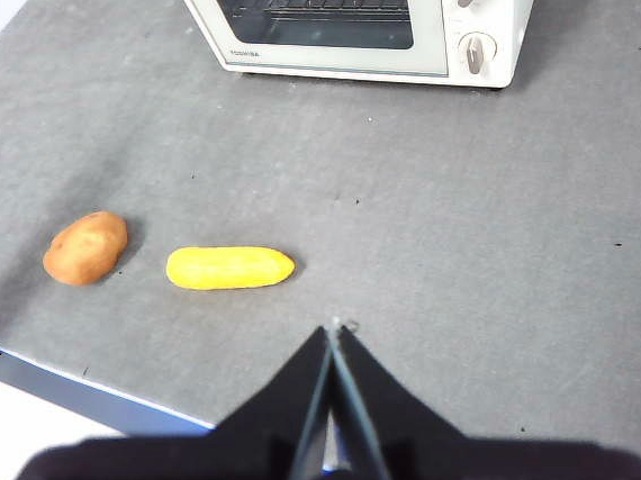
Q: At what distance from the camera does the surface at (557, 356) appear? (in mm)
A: 414 mm
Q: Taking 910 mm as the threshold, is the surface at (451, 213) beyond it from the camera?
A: no
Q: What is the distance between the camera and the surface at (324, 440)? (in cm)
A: 11.9 cm
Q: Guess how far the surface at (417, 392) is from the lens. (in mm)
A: 431 mm
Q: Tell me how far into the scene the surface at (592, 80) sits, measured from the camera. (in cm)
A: 53.6 cm
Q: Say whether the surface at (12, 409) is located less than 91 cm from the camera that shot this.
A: yes
